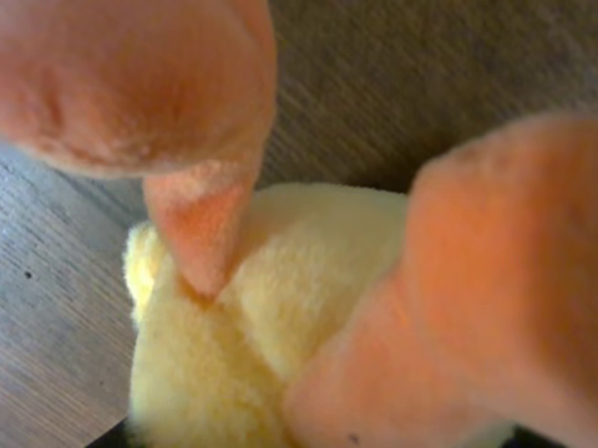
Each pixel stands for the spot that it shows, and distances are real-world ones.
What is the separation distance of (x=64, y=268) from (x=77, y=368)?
34 mm

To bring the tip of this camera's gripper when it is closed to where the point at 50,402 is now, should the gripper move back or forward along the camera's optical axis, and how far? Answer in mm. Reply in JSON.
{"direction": "forward", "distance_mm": 44}

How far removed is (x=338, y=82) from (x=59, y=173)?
0.264 feet

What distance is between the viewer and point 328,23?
0.097 metres

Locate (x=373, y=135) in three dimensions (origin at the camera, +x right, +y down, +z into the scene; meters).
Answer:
(0.019, -0.023, 0.102)

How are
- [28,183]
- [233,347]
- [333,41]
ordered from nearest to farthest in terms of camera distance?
[233,347] < [333,41] < [28,183]

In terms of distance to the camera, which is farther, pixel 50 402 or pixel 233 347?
pixel 50 402

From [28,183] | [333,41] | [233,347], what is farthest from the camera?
[28,183]

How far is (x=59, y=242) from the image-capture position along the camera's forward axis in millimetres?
123

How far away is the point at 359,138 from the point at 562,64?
0.051 meters

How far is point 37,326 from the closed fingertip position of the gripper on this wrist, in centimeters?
9.5

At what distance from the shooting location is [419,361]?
0.063 meters

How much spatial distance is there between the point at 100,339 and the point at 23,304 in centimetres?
2.6

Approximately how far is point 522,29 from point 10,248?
152mm

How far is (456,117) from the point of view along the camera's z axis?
98 millimetres

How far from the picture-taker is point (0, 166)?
119 millimetres

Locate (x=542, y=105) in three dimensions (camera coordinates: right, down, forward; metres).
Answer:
(0.060, -0.029, 0.094)

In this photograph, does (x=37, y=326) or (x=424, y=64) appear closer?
(x=424, y=64)

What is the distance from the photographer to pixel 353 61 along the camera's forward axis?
0.324 feet

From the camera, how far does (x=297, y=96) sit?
4.04 inches

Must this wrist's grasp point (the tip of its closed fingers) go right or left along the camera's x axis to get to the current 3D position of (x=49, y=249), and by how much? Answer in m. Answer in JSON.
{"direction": "left", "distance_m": 0.079}

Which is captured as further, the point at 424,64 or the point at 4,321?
the point at 4,321

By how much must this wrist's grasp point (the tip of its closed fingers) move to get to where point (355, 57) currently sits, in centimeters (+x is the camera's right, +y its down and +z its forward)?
(0.8, -7.5, 0.3)

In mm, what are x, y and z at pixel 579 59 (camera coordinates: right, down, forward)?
(67, -39, 91)

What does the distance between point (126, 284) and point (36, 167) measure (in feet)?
0.133

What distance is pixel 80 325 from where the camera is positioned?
0.424 ft

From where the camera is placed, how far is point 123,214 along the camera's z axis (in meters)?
0.118
